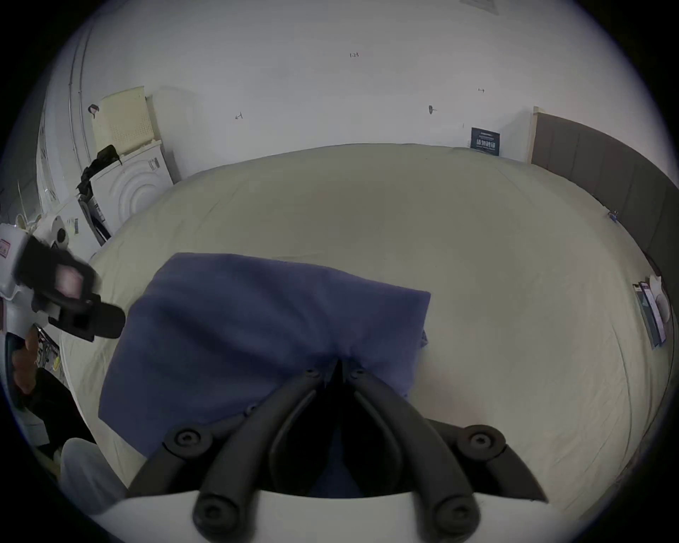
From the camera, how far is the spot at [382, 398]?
around 65 mm
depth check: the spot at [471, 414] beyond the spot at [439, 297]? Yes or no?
no
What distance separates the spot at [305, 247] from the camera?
around 214 mm
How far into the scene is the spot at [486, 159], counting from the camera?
around 504 mm
